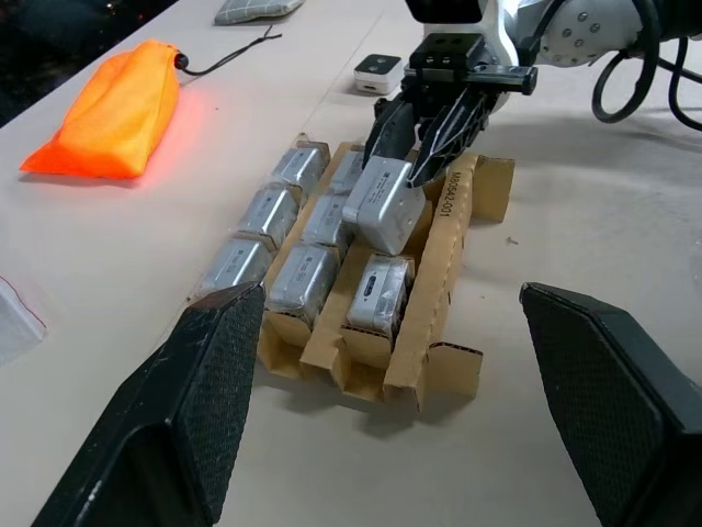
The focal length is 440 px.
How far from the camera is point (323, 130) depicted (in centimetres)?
41.8

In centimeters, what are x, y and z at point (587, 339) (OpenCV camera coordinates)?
(4.1, 1.2, 7.5)

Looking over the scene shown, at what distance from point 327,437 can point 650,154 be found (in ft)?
1.035

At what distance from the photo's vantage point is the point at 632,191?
0.307 m

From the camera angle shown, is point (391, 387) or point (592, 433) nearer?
point (592, 433)

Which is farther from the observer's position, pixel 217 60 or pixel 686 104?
pixel 217 60

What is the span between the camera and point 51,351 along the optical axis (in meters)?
0.291

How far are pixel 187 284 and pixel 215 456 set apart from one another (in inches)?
10.48

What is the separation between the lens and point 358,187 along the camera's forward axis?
0.228 meters

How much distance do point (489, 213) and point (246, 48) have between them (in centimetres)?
43.7

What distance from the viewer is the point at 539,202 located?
12.32 inches

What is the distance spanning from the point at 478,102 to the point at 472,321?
0.408 feet

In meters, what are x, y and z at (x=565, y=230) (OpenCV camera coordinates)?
(0.145, -0.026, 0.293)

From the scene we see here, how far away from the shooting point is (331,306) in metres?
0.231

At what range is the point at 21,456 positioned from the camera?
0.804 ft

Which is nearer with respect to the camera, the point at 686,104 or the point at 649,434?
the point at 649,434

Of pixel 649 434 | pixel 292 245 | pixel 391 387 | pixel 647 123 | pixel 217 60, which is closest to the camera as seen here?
pixel 649 434

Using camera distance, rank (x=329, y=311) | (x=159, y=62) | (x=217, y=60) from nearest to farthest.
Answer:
1. (x=329, y=311)
2. (x=159, y=62)
3. (x=217, y=60)

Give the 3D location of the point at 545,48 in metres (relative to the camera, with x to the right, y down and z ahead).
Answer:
(0.134, -0.153, 0.298)

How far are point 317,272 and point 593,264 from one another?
6.90 inches

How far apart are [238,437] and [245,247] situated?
184mm

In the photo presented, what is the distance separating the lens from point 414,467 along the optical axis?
0.212 metres

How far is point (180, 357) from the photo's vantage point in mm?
68
